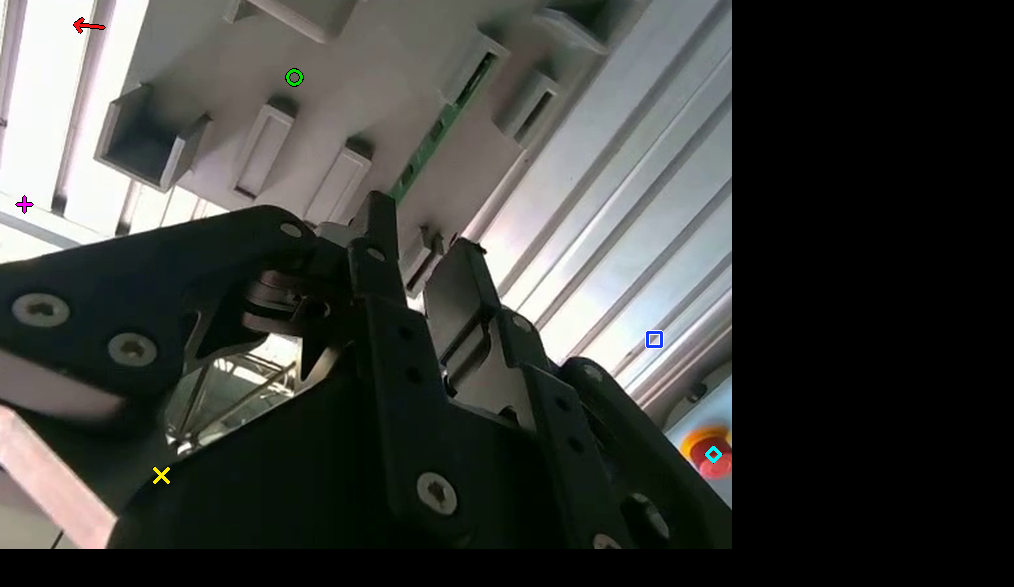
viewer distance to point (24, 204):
12.8 inches
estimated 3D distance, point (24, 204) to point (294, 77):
7.5 inches
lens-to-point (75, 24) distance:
10.6 inches
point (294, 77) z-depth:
10.7 inches
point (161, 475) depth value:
2.5 inches
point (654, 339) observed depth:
14.4 inches
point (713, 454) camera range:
13.6 inches
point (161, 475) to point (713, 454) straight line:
15.7 inches
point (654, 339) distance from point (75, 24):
16.2 inches
